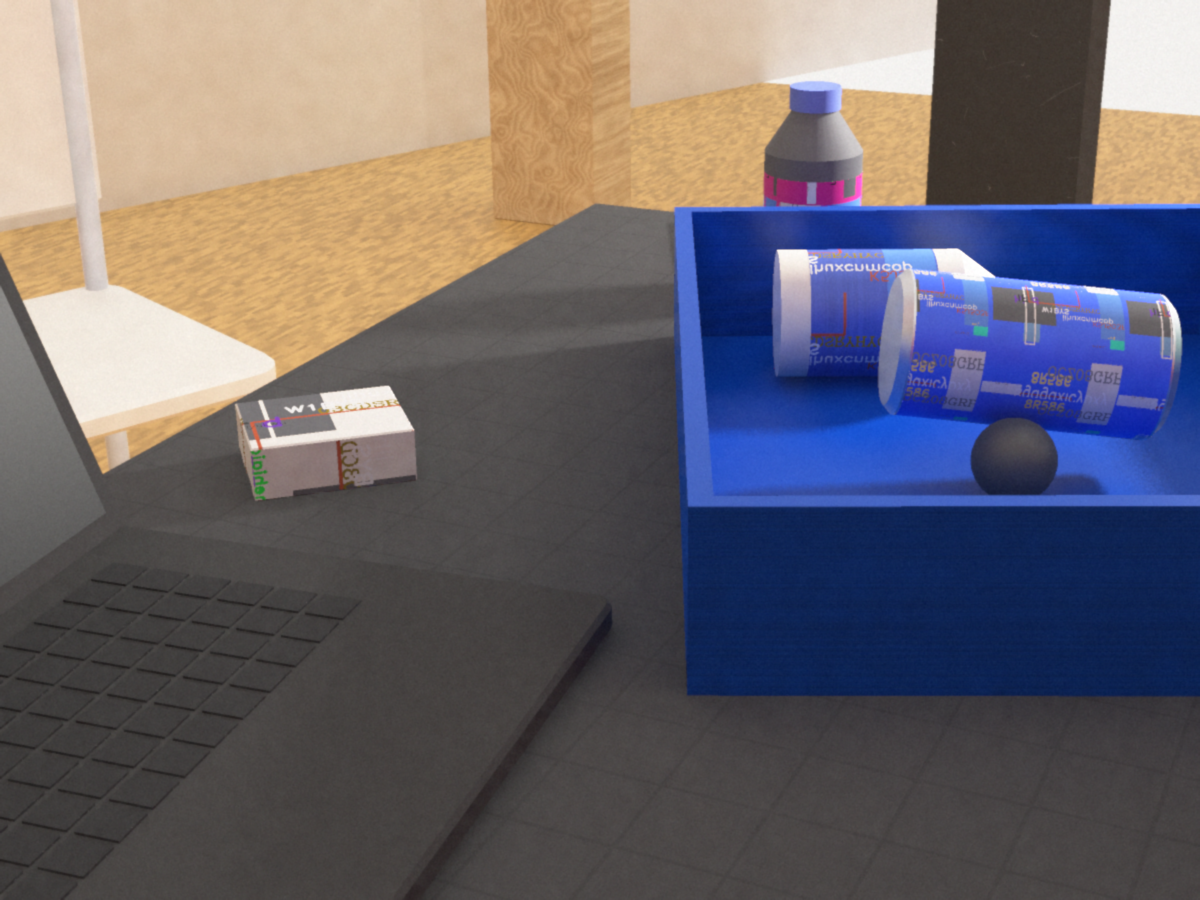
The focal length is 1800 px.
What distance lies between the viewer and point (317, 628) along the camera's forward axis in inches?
26.60

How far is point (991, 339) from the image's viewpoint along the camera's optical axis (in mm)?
779

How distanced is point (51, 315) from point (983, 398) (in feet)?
5.222

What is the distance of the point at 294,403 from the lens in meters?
0.858

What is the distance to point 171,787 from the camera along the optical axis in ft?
1.894

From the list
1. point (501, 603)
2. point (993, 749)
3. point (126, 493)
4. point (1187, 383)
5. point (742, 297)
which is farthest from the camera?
point (742, 297)

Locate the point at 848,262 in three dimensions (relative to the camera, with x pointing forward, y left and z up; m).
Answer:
(0.919, -0.127, 0.096)

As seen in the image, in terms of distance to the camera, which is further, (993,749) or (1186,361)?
(1186,361)

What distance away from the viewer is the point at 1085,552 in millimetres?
626

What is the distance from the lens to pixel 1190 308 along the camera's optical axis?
3.272 ft

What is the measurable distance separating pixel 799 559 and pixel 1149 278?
450 mm

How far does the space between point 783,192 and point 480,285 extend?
7.78 inches

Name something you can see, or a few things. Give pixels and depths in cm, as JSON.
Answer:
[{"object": "can", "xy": [1029, 354], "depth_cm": 77.9}]

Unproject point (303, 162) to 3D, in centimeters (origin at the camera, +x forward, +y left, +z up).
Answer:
(471.0, 77.5, 75.1)

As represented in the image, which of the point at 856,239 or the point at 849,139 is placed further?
the point at 849,139

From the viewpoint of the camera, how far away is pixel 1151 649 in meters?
0.640

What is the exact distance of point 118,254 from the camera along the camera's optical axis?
403.1cm

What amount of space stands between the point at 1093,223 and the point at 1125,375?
224 millimetres
